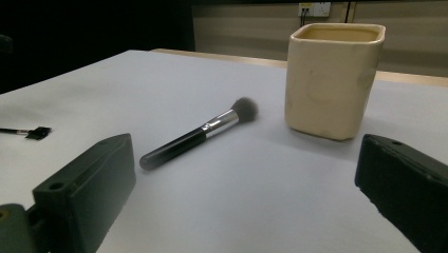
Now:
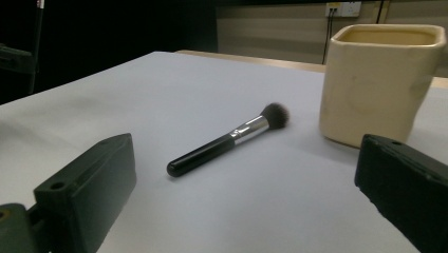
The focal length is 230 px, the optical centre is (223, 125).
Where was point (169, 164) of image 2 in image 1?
[142, 158]
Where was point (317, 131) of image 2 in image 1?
[283, 122]
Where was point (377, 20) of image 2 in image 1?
[346, 20]
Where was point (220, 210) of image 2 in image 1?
[191, 198]
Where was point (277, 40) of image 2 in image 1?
[253, 39]
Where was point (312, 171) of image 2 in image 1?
[277, 159]
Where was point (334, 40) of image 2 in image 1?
[293, 37]
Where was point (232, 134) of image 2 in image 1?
[204, 127]
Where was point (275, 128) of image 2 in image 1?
[245, 121]
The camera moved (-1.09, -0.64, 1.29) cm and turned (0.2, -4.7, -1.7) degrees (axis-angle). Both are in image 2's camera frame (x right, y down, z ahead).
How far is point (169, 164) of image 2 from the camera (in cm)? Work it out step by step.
In image 1: (142, 158)
Lens distortion: small
Corrected for the turn = (142, 158) rotated by (-0.2, 4.7, 1.7) degrees = (162, 156)
Parallax in y = 156 − 164 = -8 px, too small to triangulate
Estimated depth ≈ 23.2 cm
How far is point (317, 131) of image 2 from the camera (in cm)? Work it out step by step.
In image 1: (283, 122)
Lens distortion: small
Corrected for the turn = (283, 122) rotated by (-0.2, 4.7, 1.7) degrees = (304, 125)
Parallax in x = 304 − 317 = -13 px
Pixels from centre = 304 − 223 = 81 px
Depth = (focal length × move right − pixels from centre × move ahead) / parallax = (230 × (-1.09) − 81 × 1.29) / (-13) = (-250.7 − 104.49) / (-13) = -355.19 / (-13) = 27.3 cm
